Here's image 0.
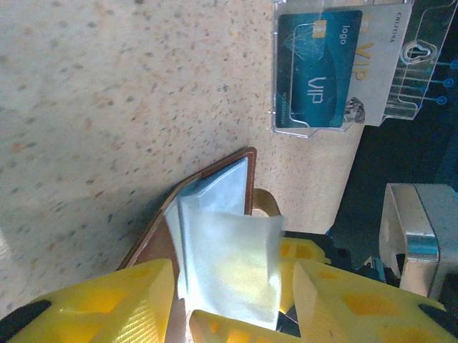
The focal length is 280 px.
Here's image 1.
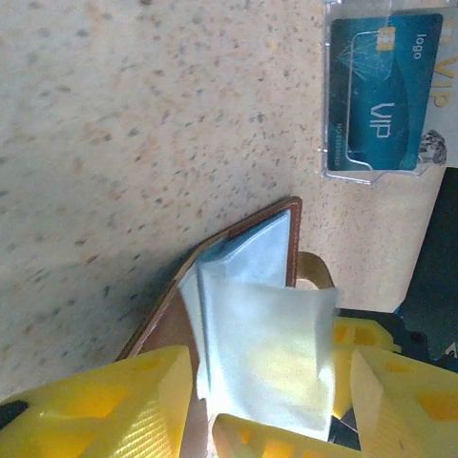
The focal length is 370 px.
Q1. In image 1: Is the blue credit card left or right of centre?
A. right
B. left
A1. A. right

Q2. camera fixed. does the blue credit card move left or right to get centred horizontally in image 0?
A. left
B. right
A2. A. left

